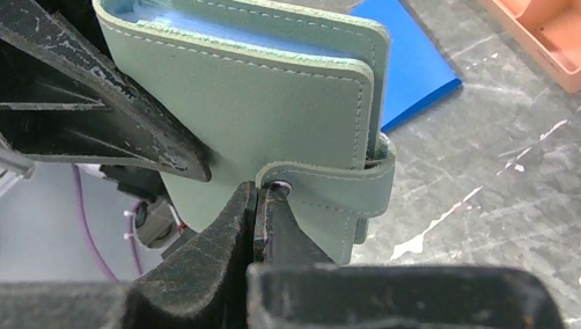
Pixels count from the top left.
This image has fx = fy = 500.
In the real scene, pixel [331, 168] and pixel [133, 80] are separated by 6.2 cm, point to point.
Measured from the camera, pixel [133, 80] is 14.1 cm away.
Looking at pixel [201, 96] and pixel [568, 39], the one further back is pixel [568, 39].
Going straight from pixel [201, 96] to pixel [534, 48] covers 46.0 cm.
The segment joining pixel [568, 39] and pixel [550, 70] has a length of 4.2 cm.
